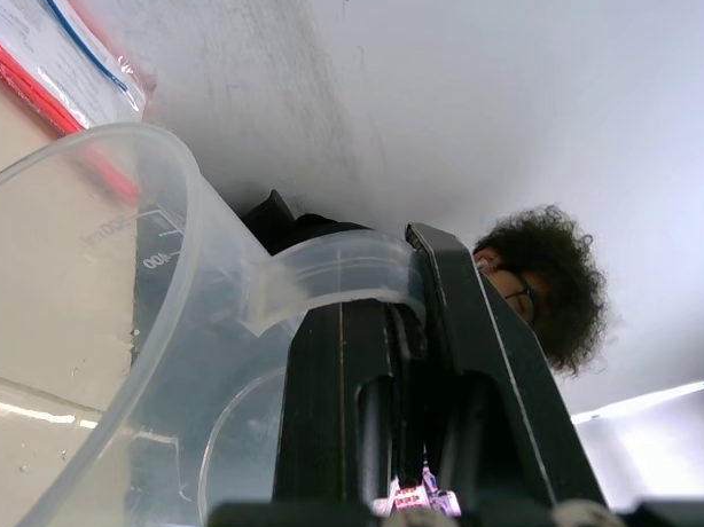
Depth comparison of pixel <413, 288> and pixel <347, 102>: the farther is pixel <347, 102>.
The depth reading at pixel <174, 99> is 67.0 cm.
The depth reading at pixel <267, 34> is 61.0 cm.
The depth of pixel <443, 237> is 8.1 cm.
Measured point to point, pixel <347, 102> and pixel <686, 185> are 68.3 cm apart.
